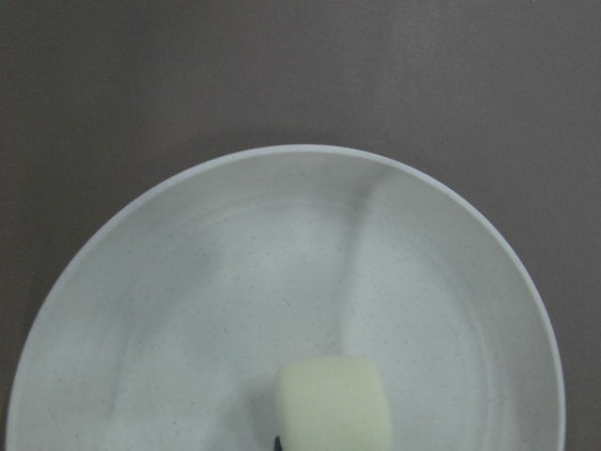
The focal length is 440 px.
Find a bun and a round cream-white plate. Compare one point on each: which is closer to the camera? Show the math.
Bun: pixel (333, 407), depth ≈ 12.1 cm
Round cream-white plate: pixel (188, 281), depth ≈ 18.2 cm
Compare the depths: 12.1 < 18.2
Closer: bun
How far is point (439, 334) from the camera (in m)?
0.196
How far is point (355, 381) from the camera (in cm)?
12.6
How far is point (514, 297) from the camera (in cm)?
18.6
